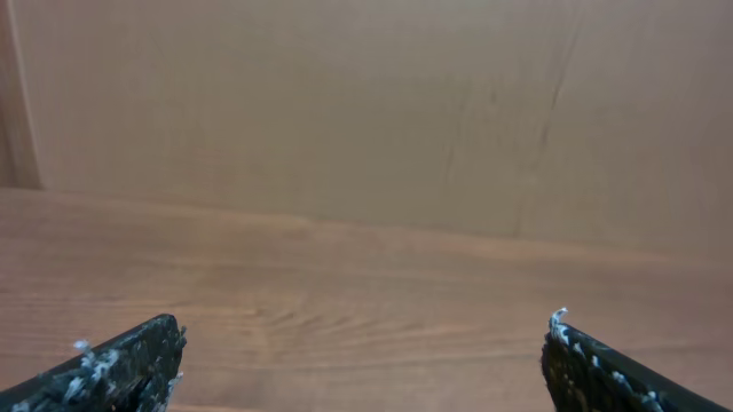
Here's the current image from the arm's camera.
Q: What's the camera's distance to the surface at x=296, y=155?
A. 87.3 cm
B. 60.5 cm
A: B.
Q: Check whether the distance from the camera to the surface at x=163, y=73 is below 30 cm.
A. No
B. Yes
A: A.
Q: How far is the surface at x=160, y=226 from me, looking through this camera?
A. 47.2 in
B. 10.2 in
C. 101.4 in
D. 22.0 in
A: D.
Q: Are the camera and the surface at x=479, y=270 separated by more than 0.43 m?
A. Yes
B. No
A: A.
